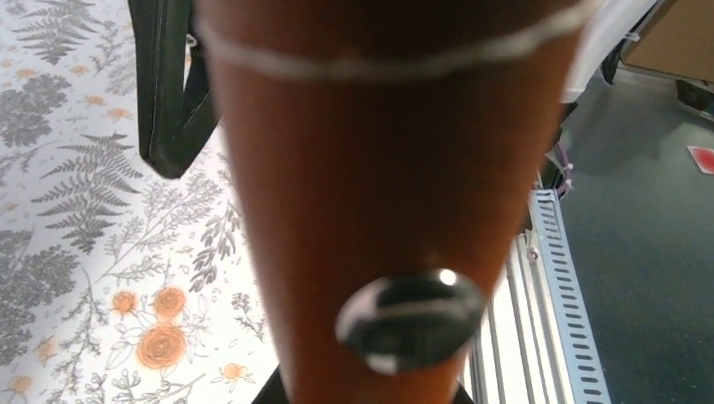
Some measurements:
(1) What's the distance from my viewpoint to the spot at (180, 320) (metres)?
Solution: About 0.396 metres.
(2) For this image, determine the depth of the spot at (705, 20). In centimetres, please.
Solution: About 70.6 centimetres.
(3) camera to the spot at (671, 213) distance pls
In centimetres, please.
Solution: About 58.8 centimetres.
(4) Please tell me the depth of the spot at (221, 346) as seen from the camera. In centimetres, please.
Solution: About 39.0 centimetres.
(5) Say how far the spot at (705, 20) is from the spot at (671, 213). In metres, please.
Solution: About 0.367 metres.
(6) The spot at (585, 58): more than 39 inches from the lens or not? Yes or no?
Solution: No.
